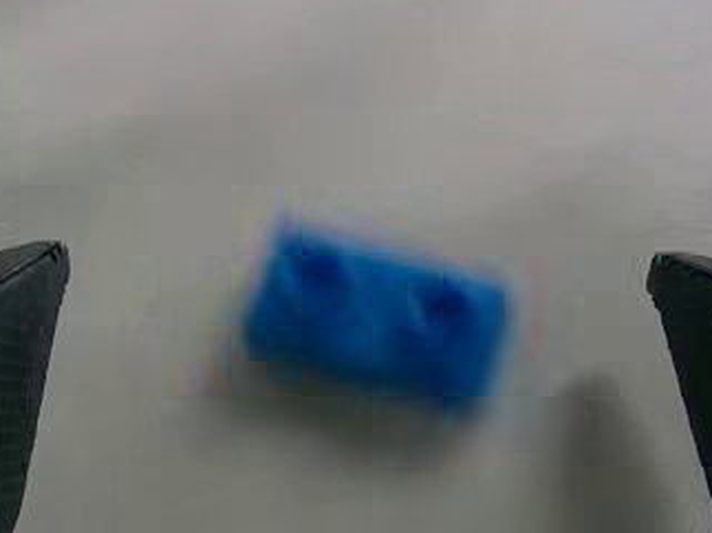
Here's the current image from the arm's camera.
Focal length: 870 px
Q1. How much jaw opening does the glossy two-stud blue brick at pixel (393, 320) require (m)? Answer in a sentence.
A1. I'd say 0.018 m.

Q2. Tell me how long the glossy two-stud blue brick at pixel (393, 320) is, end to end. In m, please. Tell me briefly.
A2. Roughly 0.032 m.

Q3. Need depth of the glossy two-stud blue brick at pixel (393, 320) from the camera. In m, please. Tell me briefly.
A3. About 0.112 m from the camera.

